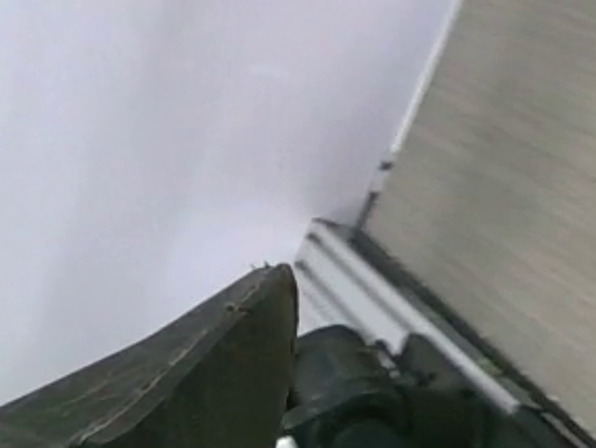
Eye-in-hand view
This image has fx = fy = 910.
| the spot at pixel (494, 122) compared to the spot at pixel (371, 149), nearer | the spot at pixel (494, 122) |
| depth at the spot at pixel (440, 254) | 69.2 cm |
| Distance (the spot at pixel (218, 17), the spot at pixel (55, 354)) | 32.5 cm |
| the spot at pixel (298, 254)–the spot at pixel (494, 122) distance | 27.6 cm |
